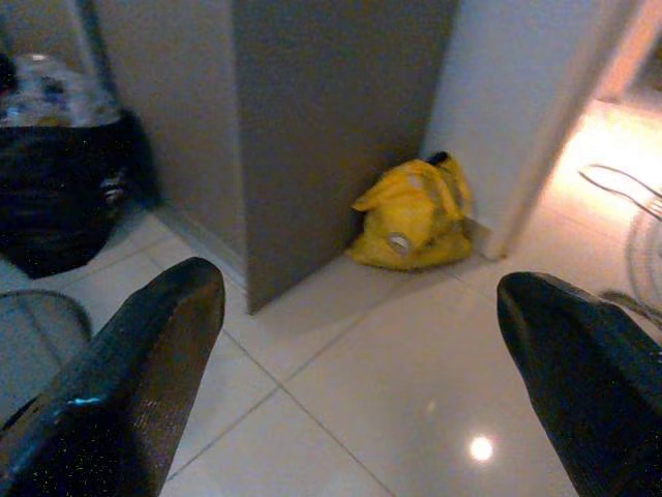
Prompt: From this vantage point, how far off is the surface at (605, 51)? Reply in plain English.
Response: The camera depth at the surface at (605, 51) is 0.834m.

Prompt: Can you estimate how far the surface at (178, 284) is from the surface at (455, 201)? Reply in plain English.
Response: From the surface at (455, 201) to the surface at (178, 284) it is 0.985m.

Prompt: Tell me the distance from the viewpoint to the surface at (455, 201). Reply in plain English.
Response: Seen from the camera, the surface at (455, 201) lies at a depth of 1.004m.

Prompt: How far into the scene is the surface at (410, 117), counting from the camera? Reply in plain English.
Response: The surface at (410, 117) appears at a camera distance of 0.993m.

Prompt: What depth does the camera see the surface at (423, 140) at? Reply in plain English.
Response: From where the picture was taken, the surface at (423, 140) is about 1.100m away.

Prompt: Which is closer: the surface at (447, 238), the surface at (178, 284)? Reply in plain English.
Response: Depth-wise, of the surface at (447, 238) and the surface at (178, 284), the nearer is the surface at (178, 284).

